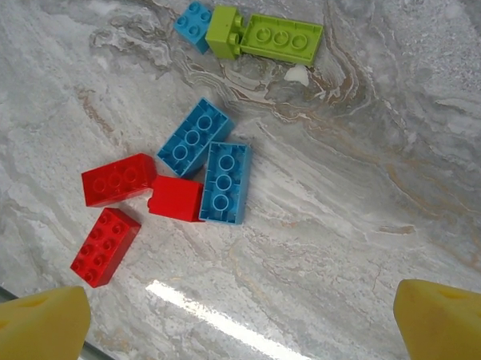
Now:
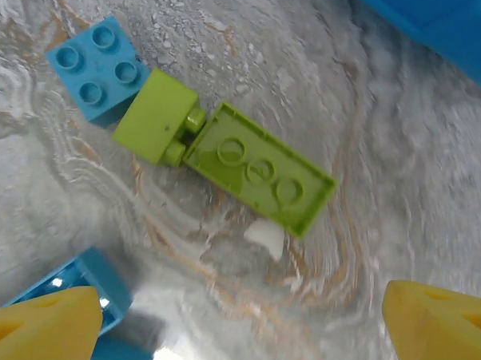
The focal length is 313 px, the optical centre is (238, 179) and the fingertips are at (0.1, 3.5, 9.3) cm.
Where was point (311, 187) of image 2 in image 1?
[309, 35]
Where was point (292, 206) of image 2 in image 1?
[302, 48]
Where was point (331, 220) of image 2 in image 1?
[332, 55]
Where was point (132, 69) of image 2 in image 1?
[208, 15]
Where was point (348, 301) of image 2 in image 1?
[359, 94]
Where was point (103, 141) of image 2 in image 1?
[204, 60]
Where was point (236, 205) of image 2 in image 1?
[276, 66]
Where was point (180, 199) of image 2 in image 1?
[246, 73]
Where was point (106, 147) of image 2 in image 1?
[206, 62]
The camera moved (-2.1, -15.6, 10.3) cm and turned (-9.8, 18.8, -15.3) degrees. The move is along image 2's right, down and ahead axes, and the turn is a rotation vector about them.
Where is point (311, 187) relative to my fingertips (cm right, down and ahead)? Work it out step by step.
In image 1: (309, 35)
Lens distortion: small
Corrected for the turn = (309, 35) rotated by (9.8, -18.8, 15.3) degrees = (252, -16)
Parallax in y = -16 - 187 = -203 px
Pixels from centre = -16 - 179 = -195 px
Depth = (focal length * move down - pixels from centre * move ahead) / parallax = (313 * (-15.6) - (-195) * 10.3) / (-203) = (-4882.8 - (-2008.5)) / (-203) = -2874.3 / (-203) = 14.2 cm
Right of the camera = (x - centre x) * depth / focal length = (311 - 238) * 14.2 / 313 = 3.3 cm
Down from the camera = (y - centre y) * depth / focal length = (187 - 179) * 14.2 / 313 = 0.4 cm
From the fingertips = (right, down, depth) - fingertips = (3.3, 0.4, 14.2) - (0.1, 3.5, 9.3) = (3.2, -3.1, 4.9) cm
Would the fingertips close on that exact spot? no
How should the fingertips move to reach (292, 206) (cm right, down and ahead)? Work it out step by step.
In image 1: (302, 48)
Lens distortion: small
Corrected for the turn = (302, 48) rotated by (9.8, -18.8, 15.3) degrees = (242, -5)
Parallax in y = -5 - 206 = -211 px
Pixels from centre = -5 - 179 = -184 px
Depth = (focal length * move down - pixels from centre * move ahead) / parallax = (313 * (-15.6) - (-184) * 10.3) / (-211) = (-4882.8 - (-1895.2)) / (-211) = -2987.6 / (-211) = 14.2 cm
Right of the camera = (x - centre x) * depth / focal length = (292 - 238) * 14.2 / 313 = 2.4 cm
Down from the camera = (y - centre y) * depth / focal length = (206 - 179) * 14.2 / 313 = 1.2 cm
From the fingertips = (right, down, depth) - fingertips = (2.4, 1.2, 14.2) - (0.1, 3.5, 9.3) = (2.3, -2.3, 4.9) cm
Would the fingertips close on that exact spot? no
